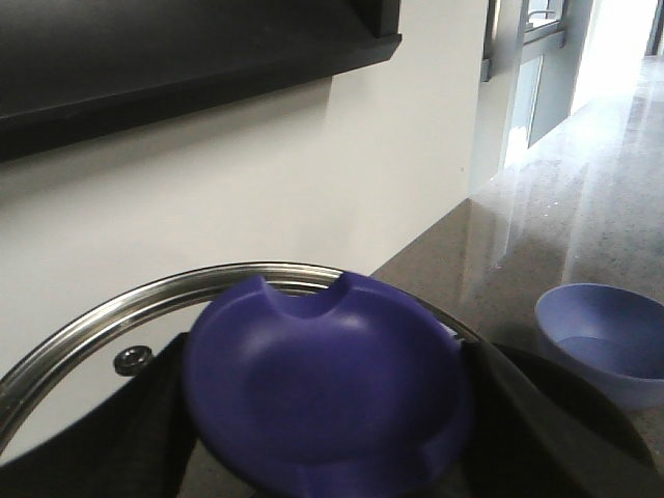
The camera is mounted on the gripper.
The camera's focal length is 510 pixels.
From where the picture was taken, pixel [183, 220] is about 0.407 m away.
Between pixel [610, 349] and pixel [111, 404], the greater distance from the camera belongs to pixel [610, 349].
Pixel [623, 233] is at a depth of 0.794 m.
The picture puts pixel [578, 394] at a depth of 0.347 m.
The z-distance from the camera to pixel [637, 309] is 0.534 m.
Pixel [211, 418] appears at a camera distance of 0.087 m.
